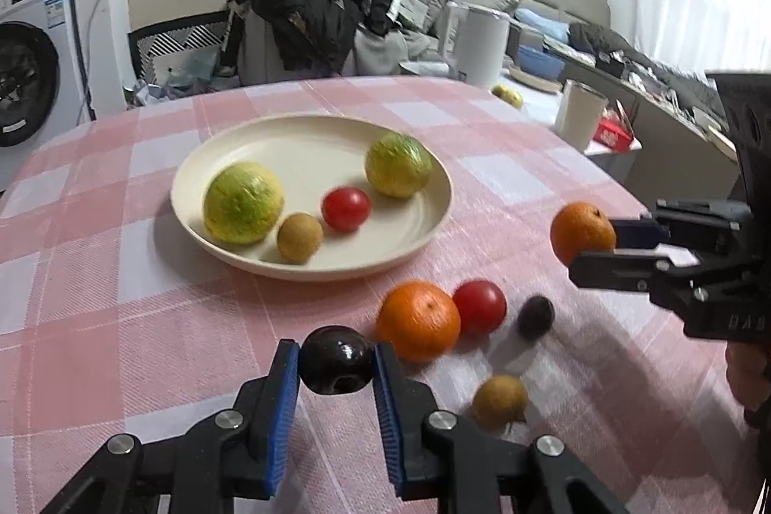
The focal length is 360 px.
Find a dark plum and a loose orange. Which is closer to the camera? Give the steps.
Dark plum: pixel (337, 368), depth ≈ 11.2 cm
Loose orange: pixel (420, 322), depth ≈ 15.4 cm
Comparison: 11.2 < 15.4
Answer: dark plum
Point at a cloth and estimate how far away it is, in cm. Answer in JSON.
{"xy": [345, 302], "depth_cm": 19.6}
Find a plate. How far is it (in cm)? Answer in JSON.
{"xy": [301, 159], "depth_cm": 29.2}
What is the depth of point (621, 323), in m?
0.188
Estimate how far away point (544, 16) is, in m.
1.792
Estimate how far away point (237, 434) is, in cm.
7.4
